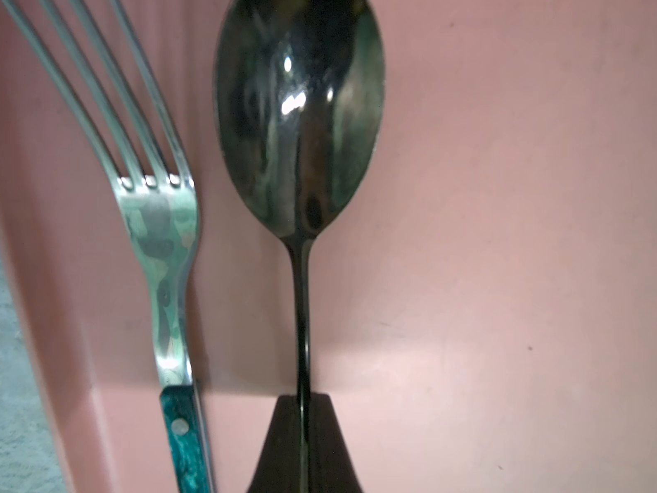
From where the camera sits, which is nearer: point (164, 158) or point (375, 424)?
point (164, 158)

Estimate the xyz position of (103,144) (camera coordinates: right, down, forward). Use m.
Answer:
(-0.065, -0.027, 0.075)

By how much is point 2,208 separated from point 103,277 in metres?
0.03

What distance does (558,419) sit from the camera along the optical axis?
4.50 inches

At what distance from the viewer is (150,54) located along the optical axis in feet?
0.23

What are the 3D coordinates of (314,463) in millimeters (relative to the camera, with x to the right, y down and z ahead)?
(-4, 48, 65)

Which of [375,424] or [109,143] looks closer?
[109,143]

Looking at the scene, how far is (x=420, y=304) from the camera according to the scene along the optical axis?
0.10m

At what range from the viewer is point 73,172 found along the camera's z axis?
77mm

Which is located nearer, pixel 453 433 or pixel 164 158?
pixel 164 158

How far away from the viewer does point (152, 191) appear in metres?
0.08

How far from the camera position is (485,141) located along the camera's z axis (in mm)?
87

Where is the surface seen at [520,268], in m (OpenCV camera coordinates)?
(0.063, 0.007, 0.097)

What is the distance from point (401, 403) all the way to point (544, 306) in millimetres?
59

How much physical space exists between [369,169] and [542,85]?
52 millimetres

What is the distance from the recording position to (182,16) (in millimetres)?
70

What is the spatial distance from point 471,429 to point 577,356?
45 mm

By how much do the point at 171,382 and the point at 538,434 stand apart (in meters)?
0.14

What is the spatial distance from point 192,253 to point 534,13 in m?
0.12

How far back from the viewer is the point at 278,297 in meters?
0.09

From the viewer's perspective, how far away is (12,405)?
0.10 m
